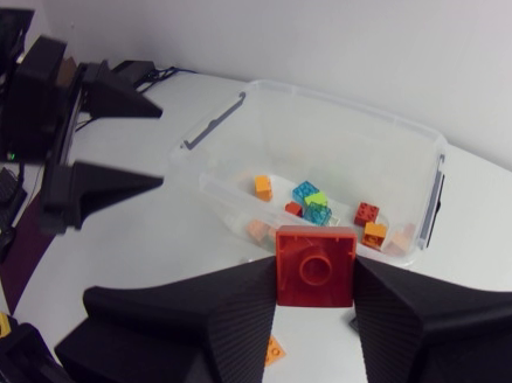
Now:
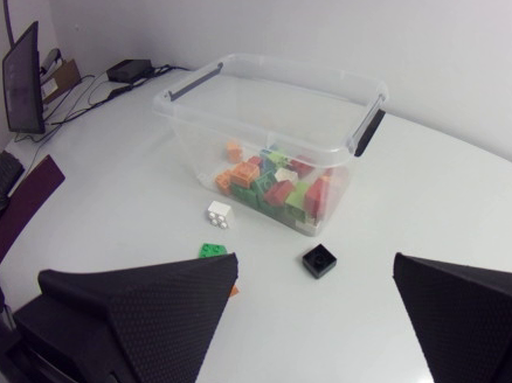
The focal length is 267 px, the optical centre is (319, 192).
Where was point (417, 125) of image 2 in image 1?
[452, 147]
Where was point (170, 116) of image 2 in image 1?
[190, 183]
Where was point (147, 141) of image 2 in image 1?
[160, 169]
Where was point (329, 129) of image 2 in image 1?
[372, 174]
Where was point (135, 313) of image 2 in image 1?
on the gripper
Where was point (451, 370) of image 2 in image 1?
on the gripper
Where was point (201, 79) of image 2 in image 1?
[221, 118]
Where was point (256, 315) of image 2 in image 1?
[306, 376]
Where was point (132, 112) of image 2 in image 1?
[139, 128]
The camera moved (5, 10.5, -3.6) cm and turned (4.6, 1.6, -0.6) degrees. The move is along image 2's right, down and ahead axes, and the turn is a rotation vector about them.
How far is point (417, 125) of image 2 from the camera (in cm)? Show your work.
Match in image 1: (452, 147)
Lens distortion: too large to triangulate
Depth ≈ 59.0 cm
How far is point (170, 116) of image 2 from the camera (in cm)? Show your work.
Match in image 1: (190, 183)
Lens distortion: too large to triangulate
Depth ≈ 28.3 cm
